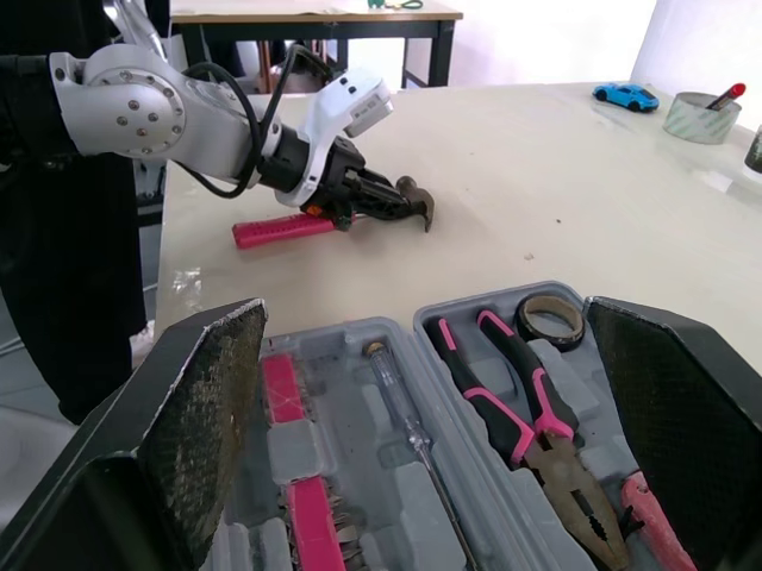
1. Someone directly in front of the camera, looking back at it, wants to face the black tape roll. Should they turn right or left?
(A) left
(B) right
(A)
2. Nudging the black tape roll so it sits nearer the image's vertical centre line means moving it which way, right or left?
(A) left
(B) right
(A)
